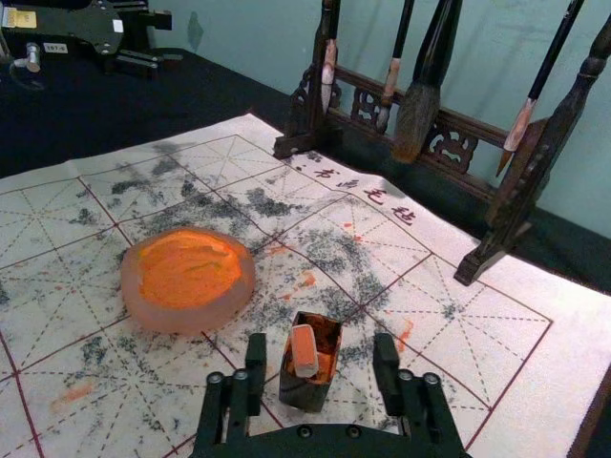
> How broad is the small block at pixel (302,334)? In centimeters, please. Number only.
1
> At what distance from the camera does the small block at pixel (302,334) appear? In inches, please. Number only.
7
